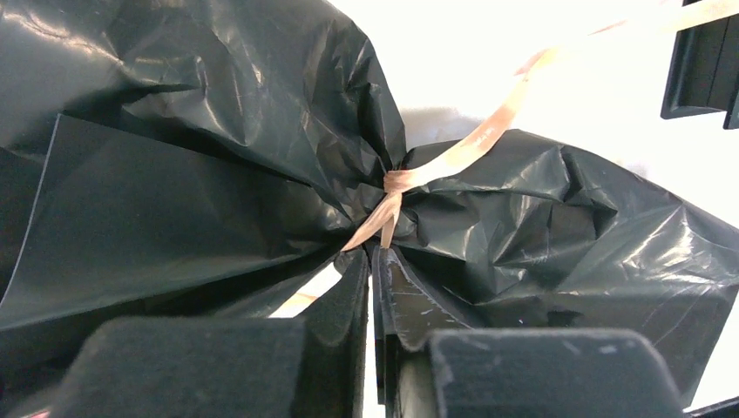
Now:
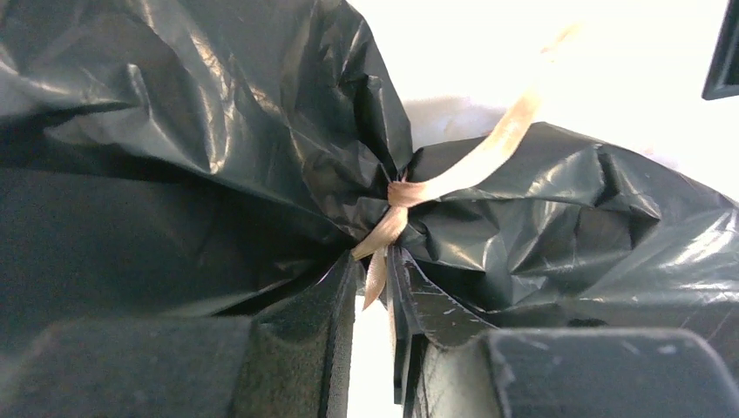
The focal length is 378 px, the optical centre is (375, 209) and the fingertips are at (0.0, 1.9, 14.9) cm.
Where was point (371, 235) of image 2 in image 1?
[369, 218]
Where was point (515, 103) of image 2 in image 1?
[494, 112]
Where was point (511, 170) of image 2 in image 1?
[489, 165]
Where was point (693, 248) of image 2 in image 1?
[653, 243]
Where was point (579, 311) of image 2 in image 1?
[557, 304]
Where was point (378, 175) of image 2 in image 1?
[376, 167]
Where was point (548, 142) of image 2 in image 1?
[521, 144]
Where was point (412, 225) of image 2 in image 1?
[405, 213]
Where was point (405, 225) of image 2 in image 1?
[399, 209]
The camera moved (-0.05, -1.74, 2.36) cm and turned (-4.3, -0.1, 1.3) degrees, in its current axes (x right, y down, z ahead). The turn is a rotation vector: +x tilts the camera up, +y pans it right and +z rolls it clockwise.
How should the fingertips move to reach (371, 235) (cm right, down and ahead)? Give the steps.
Same point in image 1: (369, 218)
Lens distortion: small
With the camera's turn undone = (369, 218) rotated by (4.3, 0.1, -1.3) degrees = (370, 190)
Parallax in y = 190 - 235 = -45 px
Pixels from centre = 190 - 209 = -19 px
Depth = (focal length × move down - pixels from centre × move ahead) / parallax = (378 × (-1.74) - (-19) × 2.36) / (-45) = (-657.72 - (-44.84)) / (-45) = -612.88 / (-45) = 13.6 cm
Right of the camera = (x - centre x) × depth / focal length = (371 - 375) × 13.6 / 378 = -0.1 cm
Down from the camera = (y - centre y) × depth / focal length = (235 - 209) × 13.6 / 378 = 0.9 cm
Offset = (right, down, depth) - fingertips = (-0.1, 0.9, 13.6) - (0.0, 1.9, 14.9) = (-0.1, -1.0, -1.3) cm
Between the fingers? maybe
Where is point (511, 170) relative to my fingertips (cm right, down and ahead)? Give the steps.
Same point in image 1: (489, 165)
Lens distortion: small
With the camera's turn undone = (489, 165) rotated by (4.3, 0.1, -1.3) degrees = (490, 133)
Parallax in y = 133 - 170 = -37 px
Pixels from centre = 133 - 209 = -76 px
Depth = (focal length × move down - pixels from centre × move ahead) / parallax = (378 × (-1.74) - (-76) × 2.36) / (-37) = (-657.72 - (-179.36)) / (-37) = -478.36 / (-37) = 12.9 cm
Right of the camera = (x - centre x) × depth / focal length = (511 - 375) × 12.9 / 378 = 4.6 cm
Down from the camera = (y - centre y) × depth / focal length = (170 - 209) × 12.9 / 378 = -1.3 cm
Offset = (right, down, depth) - fingertips = (4.6, -1.3, 12.9) - (0.0, 1.9, 14.9) = (4.6, -3.2, -2.0) cm
Between the fingers? no
